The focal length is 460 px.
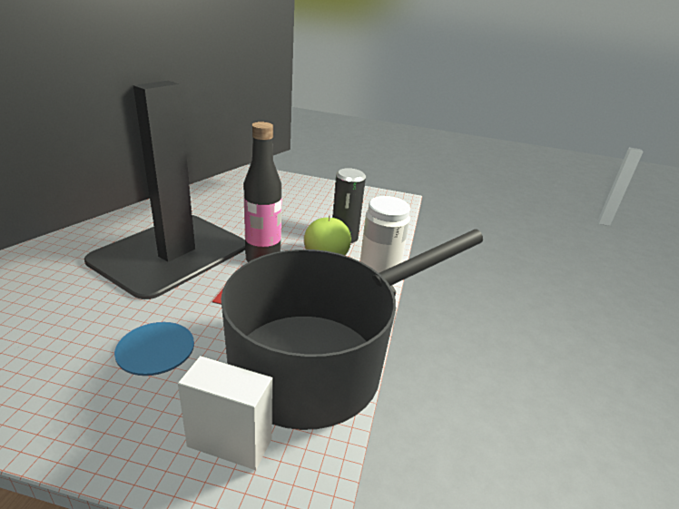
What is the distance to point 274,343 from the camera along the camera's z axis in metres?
0.62

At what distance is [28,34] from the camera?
1.653 feet

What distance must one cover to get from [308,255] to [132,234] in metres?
0.39

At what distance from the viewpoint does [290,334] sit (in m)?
0.64

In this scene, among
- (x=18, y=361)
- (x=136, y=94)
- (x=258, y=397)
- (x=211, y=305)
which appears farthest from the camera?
(x=211, y=305)

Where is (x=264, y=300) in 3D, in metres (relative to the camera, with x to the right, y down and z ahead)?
(-0.102, 0.063, 0.630)

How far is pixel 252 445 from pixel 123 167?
42.9 centimetres

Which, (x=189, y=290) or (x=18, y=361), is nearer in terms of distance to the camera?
(x=18, y=361)

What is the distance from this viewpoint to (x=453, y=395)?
179.7 centimetres

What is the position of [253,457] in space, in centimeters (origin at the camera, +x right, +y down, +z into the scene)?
(-8.5, 20.1, 45.8)

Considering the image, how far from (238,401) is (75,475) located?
0.18 metres

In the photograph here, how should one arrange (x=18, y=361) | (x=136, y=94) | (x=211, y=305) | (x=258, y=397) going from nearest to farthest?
(x=258, y=397), (x=18, y=361), (x=136, y=94), (x=211, y=305)

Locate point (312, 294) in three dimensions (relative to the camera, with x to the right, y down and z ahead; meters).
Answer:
(-0.038, 0.057, 0.653)

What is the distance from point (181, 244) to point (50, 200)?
0.681 feet

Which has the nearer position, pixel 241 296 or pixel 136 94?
pixel 241 296

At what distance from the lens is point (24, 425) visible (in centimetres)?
49.2

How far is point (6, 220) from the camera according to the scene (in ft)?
1.82

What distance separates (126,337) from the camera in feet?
1.99

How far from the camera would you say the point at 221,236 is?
0.83 meters

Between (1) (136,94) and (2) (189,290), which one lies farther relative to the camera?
(2) (189,290)

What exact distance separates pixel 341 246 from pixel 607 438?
1.51 m

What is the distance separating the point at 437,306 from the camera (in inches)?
89.58

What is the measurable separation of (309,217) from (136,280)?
0.36 meters
